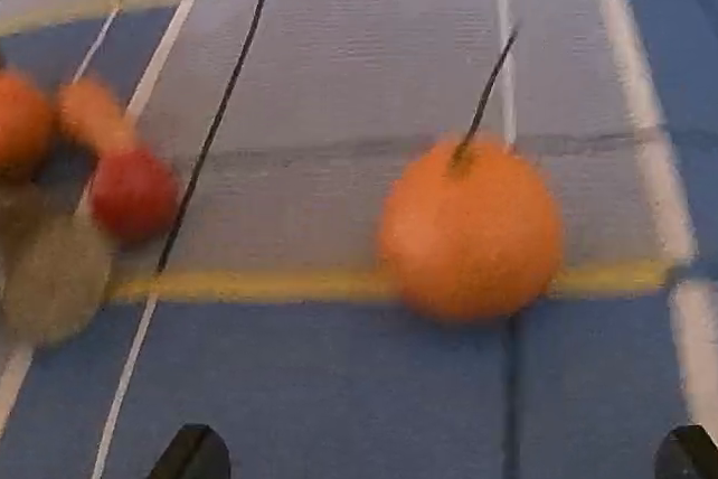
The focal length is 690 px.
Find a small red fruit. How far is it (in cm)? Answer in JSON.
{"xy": [134, 197], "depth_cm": 17.3}
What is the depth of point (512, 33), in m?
0.23
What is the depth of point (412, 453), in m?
0.14
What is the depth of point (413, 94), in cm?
21.0
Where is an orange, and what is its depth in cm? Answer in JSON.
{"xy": [470, 227], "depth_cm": 13.8}
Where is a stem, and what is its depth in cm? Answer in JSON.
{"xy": [513, 30], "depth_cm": 22.7}
